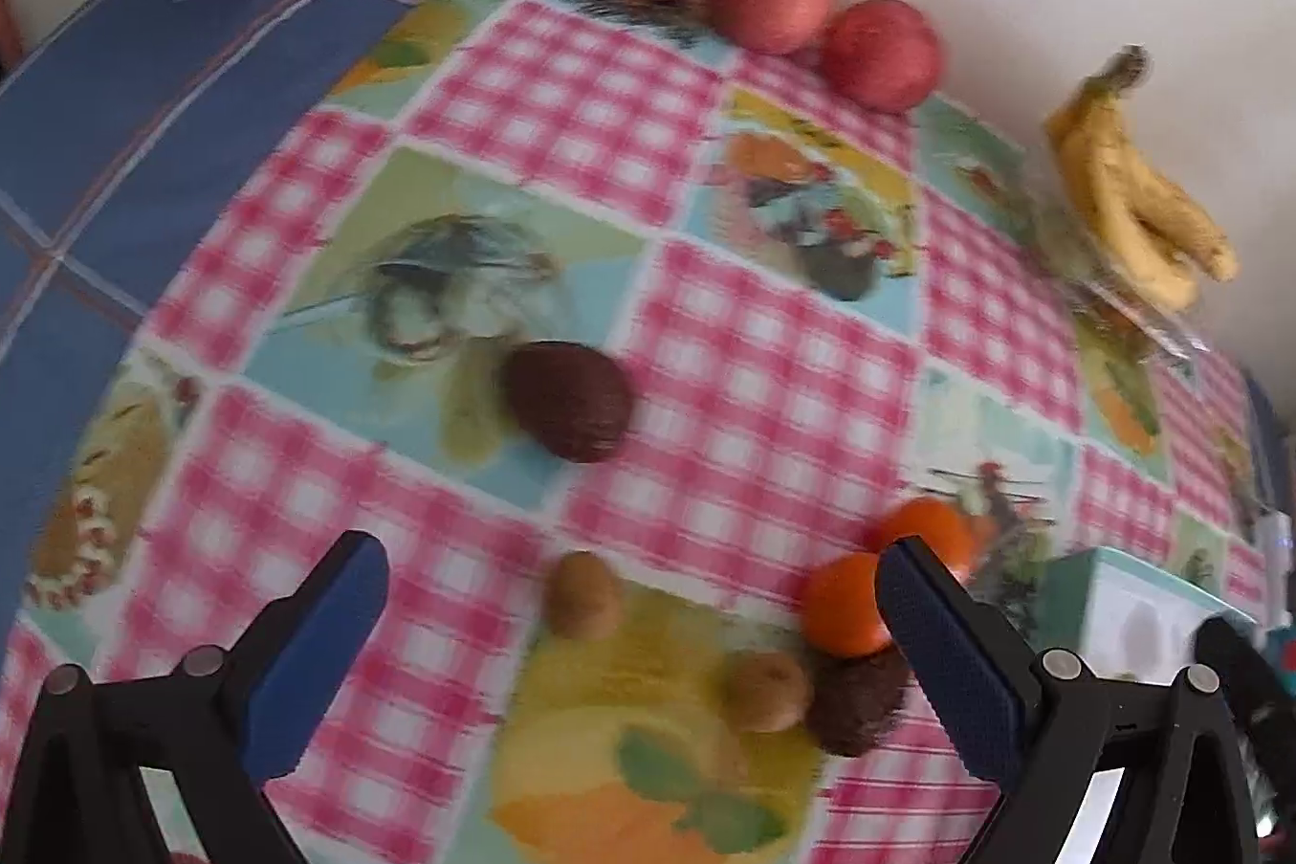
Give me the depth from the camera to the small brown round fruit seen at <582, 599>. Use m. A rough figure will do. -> 0.15
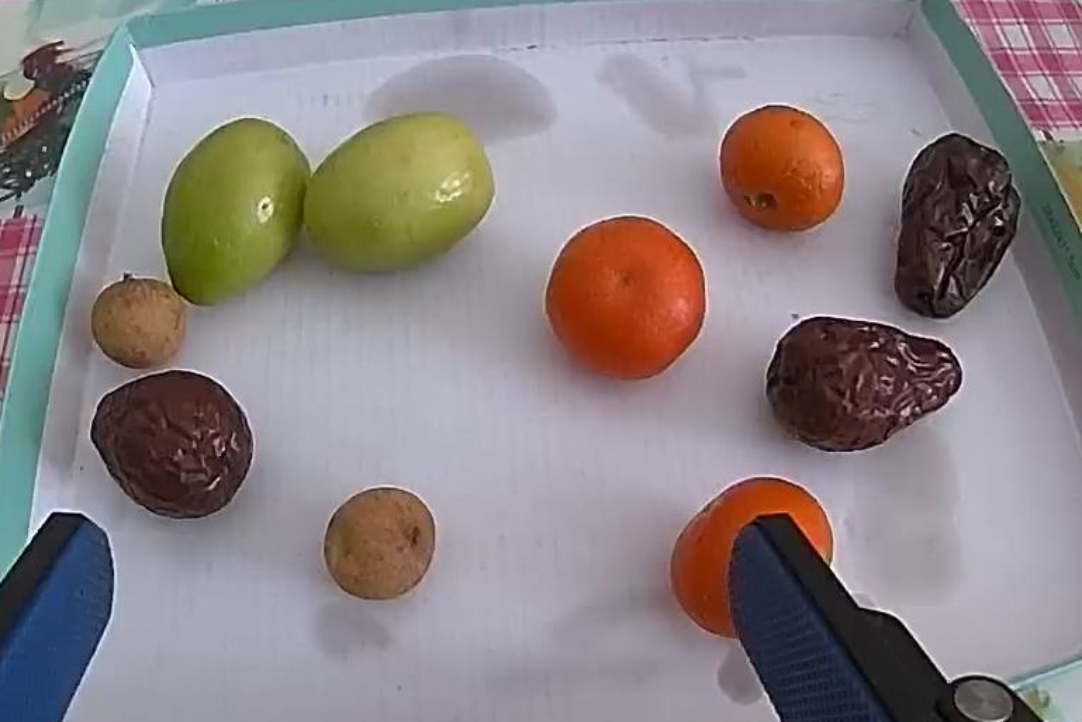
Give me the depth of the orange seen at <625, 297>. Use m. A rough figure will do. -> 0.19
